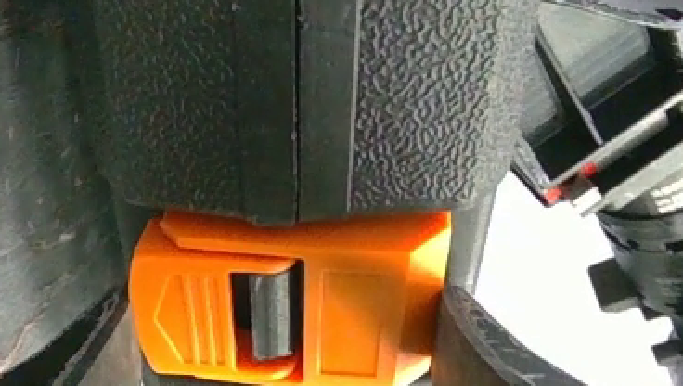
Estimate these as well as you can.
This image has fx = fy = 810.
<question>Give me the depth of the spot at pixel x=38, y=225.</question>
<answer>Estimated at 0.18 m.</answer>
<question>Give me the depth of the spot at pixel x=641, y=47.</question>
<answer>Estimated at 0.27 m.</answer>
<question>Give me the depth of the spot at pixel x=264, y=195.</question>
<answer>Estimated at 0.13 m.</answer>
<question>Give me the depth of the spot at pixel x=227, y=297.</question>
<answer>Estimated at 0.13 m.</answer>
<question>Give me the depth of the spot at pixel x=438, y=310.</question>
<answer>Estimated at 0.14 m.</answer>
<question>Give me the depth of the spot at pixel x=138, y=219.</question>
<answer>Estimated at 0.14 m.</answer>
